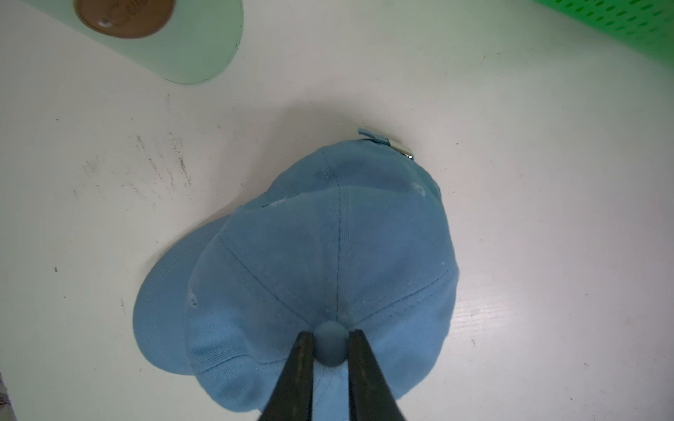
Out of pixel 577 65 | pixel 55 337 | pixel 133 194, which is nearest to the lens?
pixel 577 65

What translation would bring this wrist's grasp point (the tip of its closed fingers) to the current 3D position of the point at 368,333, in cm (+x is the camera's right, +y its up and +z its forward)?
(1.5, 0.1, 0.4)

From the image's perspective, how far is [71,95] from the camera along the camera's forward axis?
0.761 feet

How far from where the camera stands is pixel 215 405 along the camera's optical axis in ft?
0.82

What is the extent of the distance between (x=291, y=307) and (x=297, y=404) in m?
0.04

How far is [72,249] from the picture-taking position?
250 millimetres

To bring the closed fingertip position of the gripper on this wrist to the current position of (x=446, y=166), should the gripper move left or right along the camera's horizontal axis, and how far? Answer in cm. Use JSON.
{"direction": "right", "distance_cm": 9.6}

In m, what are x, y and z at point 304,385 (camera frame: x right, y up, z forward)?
(-0.008, -0.048, 0.068)

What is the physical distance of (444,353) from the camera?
0.711 feet

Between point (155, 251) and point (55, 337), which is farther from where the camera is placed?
point (55, 337)

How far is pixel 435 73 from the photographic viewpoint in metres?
0.19

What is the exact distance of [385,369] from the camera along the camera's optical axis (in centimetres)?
10.5

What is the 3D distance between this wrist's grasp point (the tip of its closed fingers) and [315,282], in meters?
0.02

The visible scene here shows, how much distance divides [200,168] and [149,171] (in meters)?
0.05

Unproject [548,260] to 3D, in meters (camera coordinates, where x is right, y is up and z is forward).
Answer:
(0.181, -0.042, 0.198)

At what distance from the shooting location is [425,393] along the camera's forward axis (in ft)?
0.73

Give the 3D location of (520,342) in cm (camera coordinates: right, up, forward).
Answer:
(16.6, -11.1, 20.8)

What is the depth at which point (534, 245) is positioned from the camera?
19.8 centimetres

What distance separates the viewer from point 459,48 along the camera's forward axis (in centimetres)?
19.0

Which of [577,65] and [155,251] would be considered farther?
[155,251]

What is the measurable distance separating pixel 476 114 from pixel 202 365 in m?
0.25

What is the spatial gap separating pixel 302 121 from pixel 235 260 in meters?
0.14

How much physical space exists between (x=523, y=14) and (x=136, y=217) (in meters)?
0.38

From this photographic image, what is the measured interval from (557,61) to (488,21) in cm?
6.0

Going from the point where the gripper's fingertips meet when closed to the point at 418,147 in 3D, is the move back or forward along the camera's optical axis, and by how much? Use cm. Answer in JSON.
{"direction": "forward", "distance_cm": 10.5}

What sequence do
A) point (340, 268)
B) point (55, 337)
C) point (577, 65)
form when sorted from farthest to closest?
1. point (55, 337)
2. point (577, 65)
3. point (340, 268)

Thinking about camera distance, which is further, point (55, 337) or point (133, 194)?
point (55, 337)
